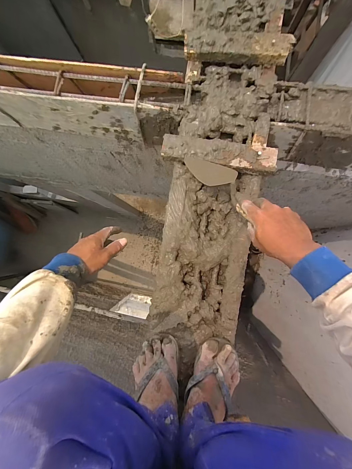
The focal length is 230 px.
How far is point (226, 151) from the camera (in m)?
0.54
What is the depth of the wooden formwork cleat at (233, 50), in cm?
57.3
